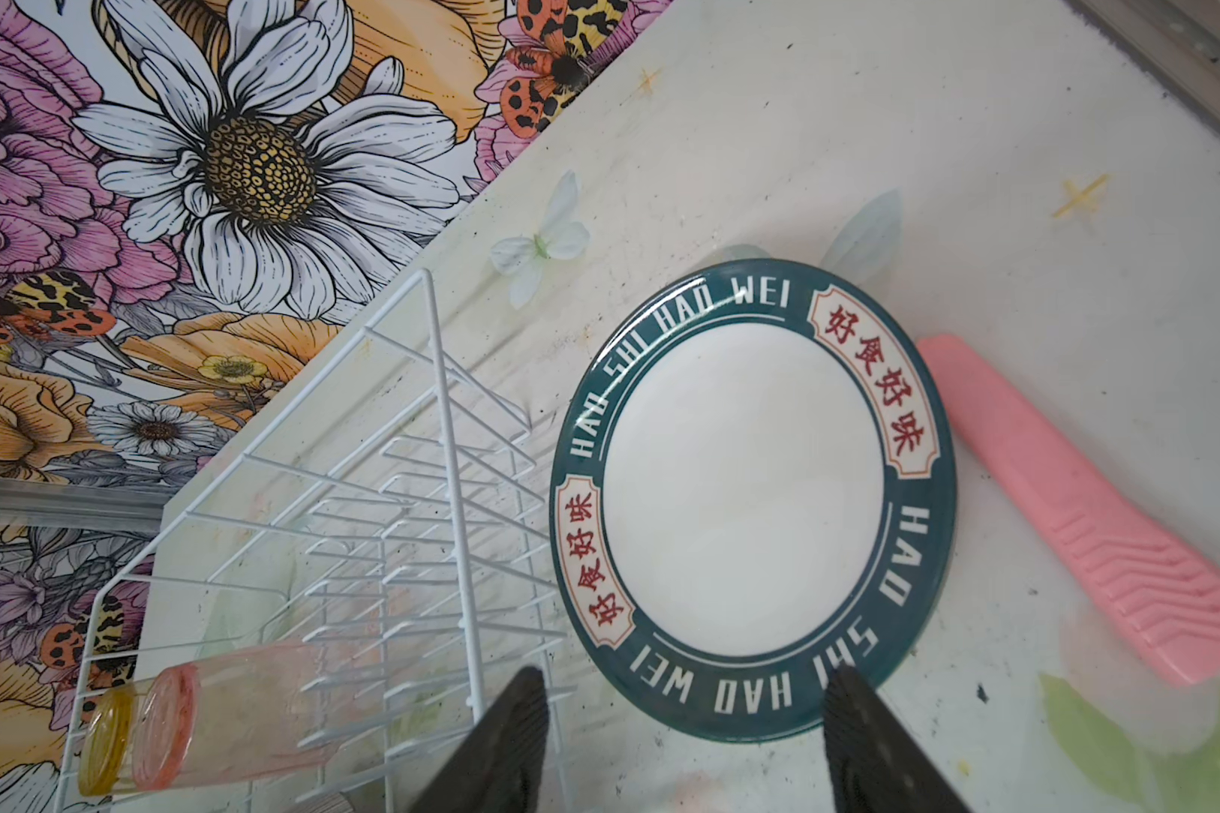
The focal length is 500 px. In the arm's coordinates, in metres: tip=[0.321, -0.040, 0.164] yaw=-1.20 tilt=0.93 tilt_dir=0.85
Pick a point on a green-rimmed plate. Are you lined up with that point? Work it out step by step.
Green-rimmed plate: pixel (751, 518)
Where the gripper would land if it went straight down: (849, 637)
Error right in the picture ≈ -0.044 m
Error up in the picture ≈ 0.046 m
Picture right, in the arm's axes = (cos(yaw), sin(yaw)) = (cos(-1.20), sin(-1.20)) = (0.362, -0.932)
Picture up, in the arm's axes = (-sin(yaw), cos(yaw)) = (0.932, 0.362)
Move = error right × picture right + error up × picture up = -0.044 × (0.362, -0.932) + 0.046 × (0.932, 0.362) = (0.027, 0.058) m
New position = tip + move = (0.321, -0.040) + (0.027, 0.058) = (0.348, 0.018) m
Length of the move = √(0.027² + 0.058²) = 0.064 m
Lined up (within 0.02 m)? 0.064 ≥ 0.02, so no
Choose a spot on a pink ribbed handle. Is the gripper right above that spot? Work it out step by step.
Pink ribbed handle: pixel (1181, 612)
Where the gripper would land if it went straight down: (849, 637)
Error right in the picture ≈ 0.102 m
Error up in the picture ≈ 0.010 m
Picture right, in the arm's axes = (cos(yaw), sin(yaw)) = (cos(-1.20), sin(-1.20)) = (0.362, -0.932)
Picture up, in the arm's axes = (-sin(yaw), cos(yaw)) = (0.932, 0.362)
Move = error right × picture right + error up × picture up = 0.102 × (0.362, -0.932) + 0.010 × (0.932, 0.362) = (0.046, -0.091) m
New position = tip + move = (0.321, -0.040) + (0.046, -0.091) = (0.367, -0.131) m
Length of the move = √(0.046² + (-0.091)²) = 0.102 m
Lined up (within 0.02 m)? 0.102 ≥ 0.02, so no
